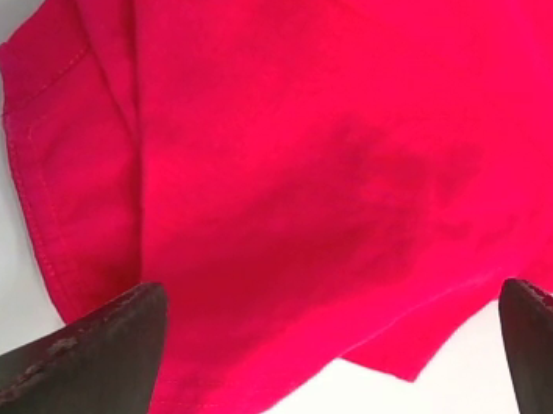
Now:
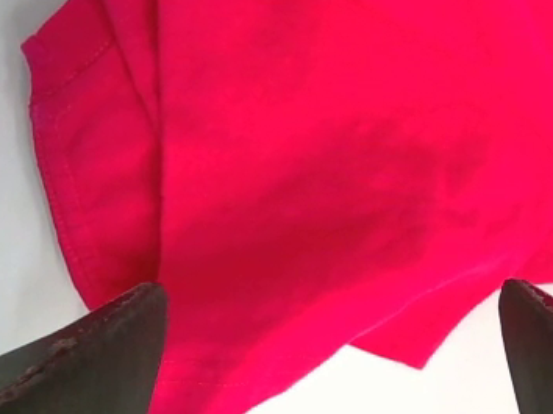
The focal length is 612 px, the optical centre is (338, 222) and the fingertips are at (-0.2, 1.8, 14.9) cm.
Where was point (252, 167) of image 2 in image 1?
[236, 178]
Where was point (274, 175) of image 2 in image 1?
[259, 186]
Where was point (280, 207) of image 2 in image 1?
[265, 219]
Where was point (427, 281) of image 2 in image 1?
[417, 296]
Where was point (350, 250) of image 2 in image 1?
[338, 264]
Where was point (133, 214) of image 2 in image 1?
[112, 227]
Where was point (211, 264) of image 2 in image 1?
[194, 278]
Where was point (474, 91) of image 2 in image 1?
[466, 99]
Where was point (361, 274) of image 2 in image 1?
[349, 289]
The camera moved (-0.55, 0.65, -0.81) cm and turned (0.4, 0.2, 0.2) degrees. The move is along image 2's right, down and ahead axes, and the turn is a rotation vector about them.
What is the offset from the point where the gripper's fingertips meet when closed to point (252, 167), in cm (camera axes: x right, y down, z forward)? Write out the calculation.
Same point in image 1: (236, 178)
Lens distortion: small
Without the rotation = (236, 178) rotated by (-0.4, -0.2, -0.2) degrees = (234, 183)
Shift in x = 234 - 252 = -18 px
Pixels from centre = 234 - 338 = -104 px
Depth = (focal length * move right - pixels from centre * move ahead) / shift = (612 * (-0.55) - (-104) * (-0.81)) / (-18) = (-336.6 - 84.24) / (-18) = -420.84 / (-18) = 23.4 cm
Right of the camera = (x - centre x) * depth / focal length = (252 - 338) * 23.4 / 612 = -3.3 cm
Down from the camera = (y - centre y) * depth / focal length = (167 - 222) * 23.4 / 612 = -2.1 cm
Offset = (right, down, depth) - fingertips = (-3.3, -2.1, 23.4) - (-0.2, 1.8, 14.9) = (-3.1, -3.9, 8.5) cm
Between the fingers? no
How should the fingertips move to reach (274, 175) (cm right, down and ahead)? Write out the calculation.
Same point in image 1: (259, 186)
Lens distortion: small
Without the rotation = (259, 186) rotated by (-0.4, -0.2, -0.2) degrees = (257, 191)
Shift in x = 257 - 274 = -17 px
Pixels from centre = 257 - 338 = -81 px
Depth = (focal length * move right - pixels from centre * move ahead) / shift = (612 * (-0.55) - (-81) * (-0.81)) / (-17) = (-336.6 - 65.61) / (-17) = -402.21 / (-17) = 23.7 cm
Right of the camera = (x - centre x) * depth / focal length = (274 - 338) * 23.7 / 612 = -2.5 cm
Down from the camera = (y - centre y) * depth / focal length = (175 - 222) * 23.7 / 612 = -1.8 cm
Offset = (right, down, depth) - fingertips = (-2.5, -1.8, 23.7) - (-0.2, 1.8, 14.9) = (-2.3, -3.6, 8.8) cm
Between the fingers? no
